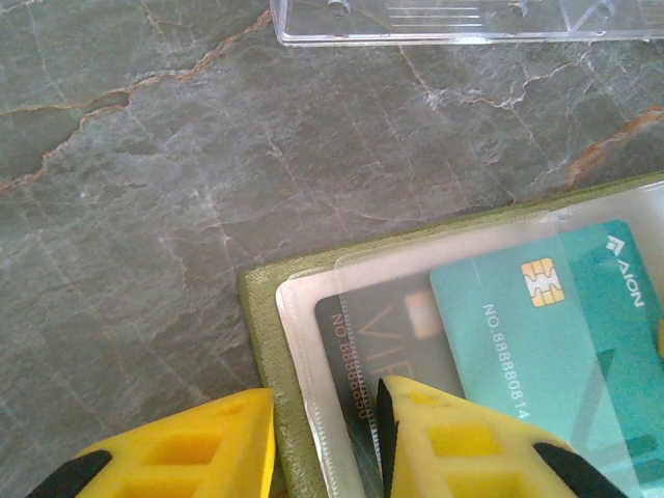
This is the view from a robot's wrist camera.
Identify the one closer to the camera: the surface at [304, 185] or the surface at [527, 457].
the surface at [527, 457]
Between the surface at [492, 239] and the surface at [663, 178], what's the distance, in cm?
6.7 centimeters
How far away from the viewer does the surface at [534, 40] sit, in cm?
13.5 centimeters
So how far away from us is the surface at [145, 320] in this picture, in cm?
9.2 centimeters
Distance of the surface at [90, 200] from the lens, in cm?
9.4 centimeters
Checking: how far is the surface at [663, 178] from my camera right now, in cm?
12.7 centimeters
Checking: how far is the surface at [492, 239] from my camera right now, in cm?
10.8 centimeters
